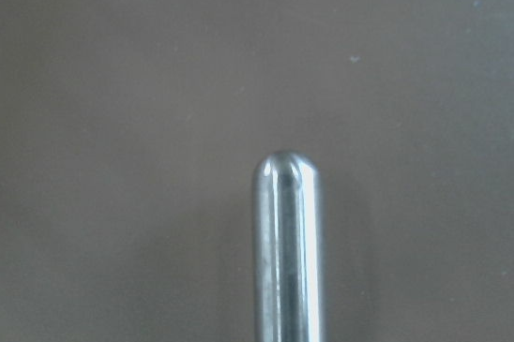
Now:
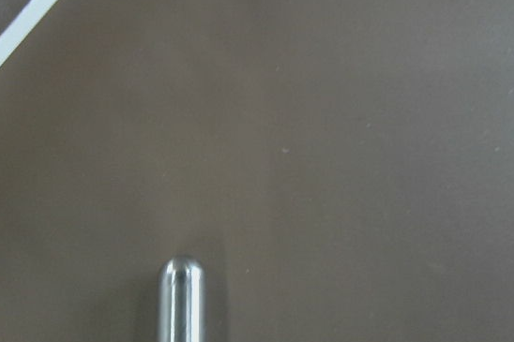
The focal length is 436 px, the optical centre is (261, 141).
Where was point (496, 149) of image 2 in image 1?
out of view
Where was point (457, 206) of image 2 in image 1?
out of view
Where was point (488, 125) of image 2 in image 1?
out of view
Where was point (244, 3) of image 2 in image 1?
out of view
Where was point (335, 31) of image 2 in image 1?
out of view
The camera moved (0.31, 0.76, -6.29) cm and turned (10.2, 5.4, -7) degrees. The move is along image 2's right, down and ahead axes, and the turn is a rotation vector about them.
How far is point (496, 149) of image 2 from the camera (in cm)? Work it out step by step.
Match in image 1: out of view, so can't triangulate
Estimated depth ≈ 24.5 cm
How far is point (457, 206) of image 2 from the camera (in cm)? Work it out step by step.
Match in image 1: out of view, so can't triangulate
Estimated depth ≈ 23.6 cm
